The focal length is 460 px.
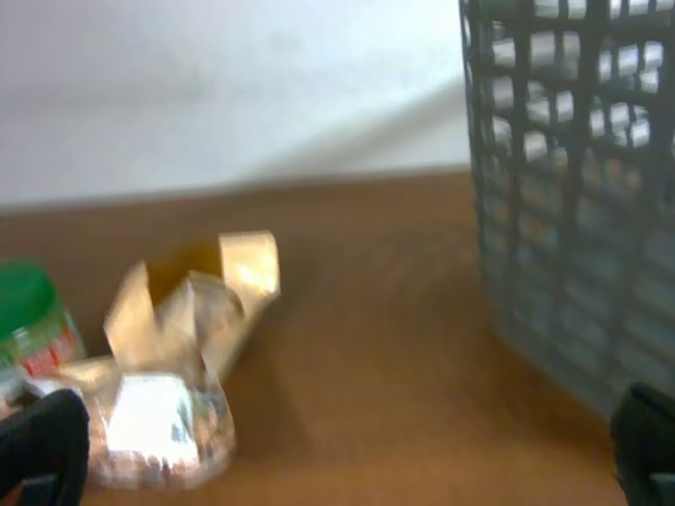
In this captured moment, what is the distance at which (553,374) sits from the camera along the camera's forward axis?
29.4cm

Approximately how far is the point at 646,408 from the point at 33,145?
69.4cm

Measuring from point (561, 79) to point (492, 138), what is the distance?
2.33 inches

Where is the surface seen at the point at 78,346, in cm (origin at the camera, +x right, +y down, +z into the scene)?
(-18.7, 6.8, 34.8)

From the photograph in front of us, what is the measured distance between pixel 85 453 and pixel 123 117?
0.566 meters

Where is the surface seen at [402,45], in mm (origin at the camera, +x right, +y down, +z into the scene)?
(79, -249, 541)

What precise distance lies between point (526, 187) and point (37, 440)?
23.1 cm

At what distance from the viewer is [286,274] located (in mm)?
438

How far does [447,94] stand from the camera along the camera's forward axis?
57.2 centimetres

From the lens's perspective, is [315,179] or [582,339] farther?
[315,179]

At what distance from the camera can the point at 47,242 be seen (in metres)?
0.546

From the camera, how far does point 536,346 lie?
0.297 meters

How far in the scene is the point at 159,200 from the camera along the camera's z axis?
2.019 ft

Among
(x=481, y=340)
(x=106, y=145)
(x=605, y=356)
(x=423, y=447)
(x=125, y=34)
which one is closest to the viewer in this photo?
(x=605, y=356)

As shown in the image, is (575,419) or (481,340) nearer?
(575,419)

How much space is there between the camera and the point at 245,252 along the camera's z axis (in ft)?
1.228

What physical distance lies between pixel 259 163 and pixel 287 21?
0.582 feet

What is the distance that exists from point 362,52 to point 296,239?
24.3cm

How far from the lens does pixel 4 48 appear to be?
0.541 m

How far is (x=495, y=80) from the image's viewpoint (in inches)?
8.91

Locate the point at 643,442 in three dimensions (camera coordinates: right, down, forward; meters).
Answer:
(0.056, 0.035, 0.078)

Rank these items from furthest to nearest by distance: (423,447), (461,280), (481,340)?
1. (461,280)
2. (481,340)
3. (423,447)

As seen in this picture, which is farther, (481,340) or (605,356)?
(481,340)
